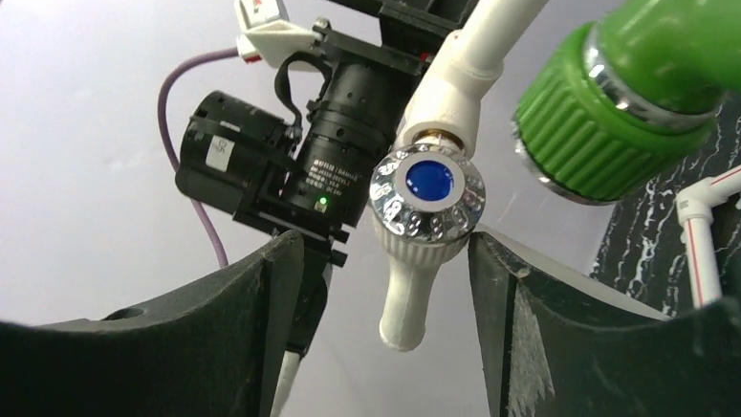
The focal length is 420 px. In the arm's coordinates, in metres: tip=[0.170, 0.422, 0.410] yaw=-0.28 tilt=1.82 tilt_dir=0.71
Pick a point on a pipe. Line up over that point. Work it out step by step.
Pipe: at (705, 36)
Going straight down, the gripper lands at: (432, 261)
Offset right in the image ≈ 0.080 m
Offset up in the image ≈ -0.069 m (measured in the arm's xy plane; from this camera angle, the point appears above the landing spot)
Image right, in the arm's axes = (cos(yaw), sin(yaw)) = (cos(-0.28), sin(-0.28)) = (0.961, -0.276)
Image up, in the arm's axes = (-sin(yaw), cos(yaw)) = (0.276, 0.961)
Move = offset right * image right + offset up * image up = 0.080 * (0.961, -0.276) + (-0.069) * (0.276, 0.961) = (0.058, -0.088) m
Goal = tip + move = (0.170, 0.422) + (0.058, -0.088) = (0.228, 0.334) m
Length of the move = sqrt(0.058^2 + (-0.088)^2) = 0.105 m
Lined up before moving (within 0.02 m)? 0.105 >= 0.02, so no
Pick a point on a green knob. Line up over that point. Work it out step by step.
Green knob: at (598, 151)
Going straight down, the gripper lands at: (432, 261)
Offset right in the image ≈ 0.057 m
Offset up in the image ≈ -0.056 m (measured in the arm's xy plane; from this camera angle, the point appears above the landing spot)
Image right, in the arm's axes = (cos(yaw), sin(yaw)) = (cos(-0.28), sin(-0.28)) = (0.961, -0.276)
Image up, in the arm's axes = (-sin(yaw), cos(yaw)) = (0.276, 0.961)
Move = offset right * image right + offset up * image up = 0.057 * (0.961, -0.276) + (-0.056) * (0.276, 0.961) = (0.039, -0.070) m
Goal = tip + move = (0.170, 0.422) + (0.039, -0.070) = (0.209, 0.352) m
Length of the move = sqrt(0.039^2 + (-0.070)^2) = 0.080 m
Lined up before moving (within 0.02 m)? 0.080 >= 0.02, so no
